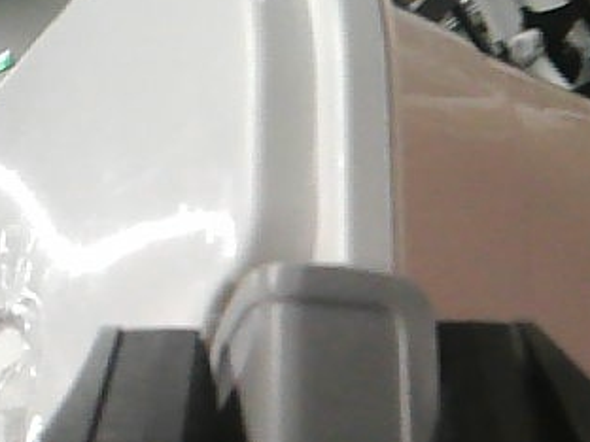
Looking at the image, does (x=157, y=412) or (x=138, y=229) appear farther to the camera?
(x=138, y=229)

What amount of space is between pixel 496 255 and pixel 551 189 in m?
0.03

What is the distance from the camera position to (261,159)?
0.13 meters

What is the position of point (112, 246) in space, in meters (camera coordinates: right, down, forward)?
(-0.032, 0.004, 0.163)

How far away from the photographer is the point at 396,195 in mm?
132

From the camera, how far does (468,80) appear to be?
168mm

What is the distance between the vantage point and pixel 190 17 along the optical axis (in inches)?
6.38

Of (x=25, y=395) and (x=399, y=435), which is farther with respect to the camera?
(x=25, y=395)

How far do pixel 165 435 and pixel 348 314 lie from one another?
2.3 centimetres

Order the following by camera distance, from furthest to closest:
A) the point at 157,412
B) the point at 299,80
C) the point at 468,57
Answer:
1. the point at 468,57
2. the point at 299,80
3. the point at 157,412

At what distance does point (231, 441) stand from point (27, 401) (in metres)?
0.09

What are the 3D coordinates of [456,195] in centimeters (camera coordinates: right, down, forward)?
(2.5, -0.4, 14.7)

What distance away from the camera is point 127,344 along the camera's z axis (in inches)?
4.08

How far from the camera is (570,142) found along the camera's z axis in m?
0.19

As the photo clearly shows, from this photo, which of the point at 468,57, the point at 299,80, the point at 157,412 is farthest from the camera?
the point at 468,57

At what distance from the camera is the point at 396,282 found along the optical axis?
10.5 centimetres

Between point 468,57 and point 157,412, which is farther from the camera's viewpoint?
point 468,57

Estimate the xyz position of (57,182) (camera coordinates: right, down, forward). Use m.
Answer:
(-0.050, -0.008, 0.198)

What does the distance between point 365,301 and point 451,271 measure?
0.04 metres

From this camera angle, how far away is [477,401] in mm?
95

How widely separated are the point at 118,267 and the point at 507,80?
0.08 metres

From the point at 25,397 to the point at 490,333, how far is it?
0.358 feet

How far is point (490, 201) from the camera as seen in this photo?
15.2cm
